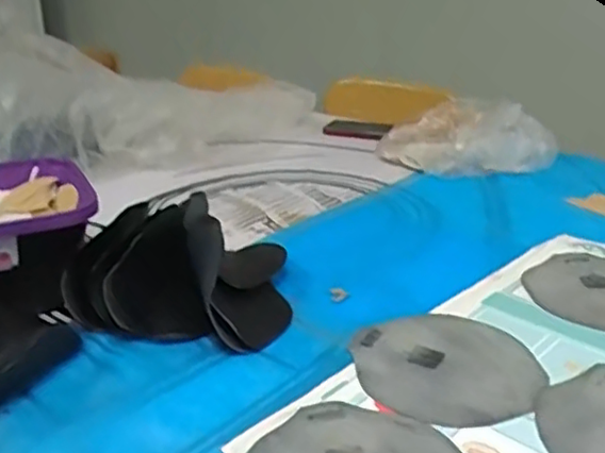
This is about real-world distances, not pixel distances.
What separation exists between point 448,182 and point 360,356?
54.5cm

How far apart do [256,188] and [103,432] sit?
0.577 meters

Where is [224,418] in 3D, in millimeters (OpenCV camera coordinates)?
(-60, 147, 525)

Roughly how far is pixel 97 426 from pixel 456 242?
20.01 inches

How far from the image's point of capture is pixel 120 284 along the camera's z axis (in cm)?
60.5

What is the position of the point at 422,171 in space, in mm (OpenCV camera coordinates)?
(191, -88, 1112)

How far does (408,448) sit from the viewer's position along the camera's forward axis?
48.5 centimetres

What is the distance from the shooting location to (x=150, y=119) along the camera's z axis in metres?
1.143

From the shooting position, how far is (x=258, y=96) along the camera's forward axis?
1343 mm

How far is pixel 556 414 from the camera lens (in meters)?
0.526

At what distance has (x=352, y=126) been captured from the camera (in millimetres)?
1405

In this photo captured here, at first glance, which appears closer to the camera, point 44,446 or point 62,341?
point 44,446

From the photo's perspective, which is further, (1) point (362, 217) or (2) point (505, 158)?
(2) point (505, 158)

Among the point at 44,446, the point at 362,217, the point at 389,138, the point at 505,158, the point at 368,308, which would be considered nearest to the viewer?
the point at 44,446

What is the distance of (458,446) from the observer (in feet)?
1.610

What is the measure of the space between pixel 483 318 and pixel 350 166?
52.2 centimetres

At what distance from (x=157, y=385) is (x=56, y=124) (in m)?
0.653

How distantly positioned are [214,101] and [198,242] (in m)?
0.695

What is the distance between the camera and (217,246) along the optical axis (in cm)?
60.5

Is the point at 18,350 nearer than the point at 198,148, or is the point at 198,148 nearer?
the point at 18,350

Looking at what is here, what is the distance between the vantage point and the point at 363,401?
541mm

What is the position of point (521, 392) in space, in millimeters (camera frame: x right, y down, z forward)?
(171, 130, 548)

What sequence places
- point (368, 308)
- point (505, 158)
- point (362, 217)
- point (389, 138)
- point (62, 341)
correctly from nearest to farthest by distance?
point (62, 341), point (368, 308), point (362, 217), point (505, 158), point (389, 138)
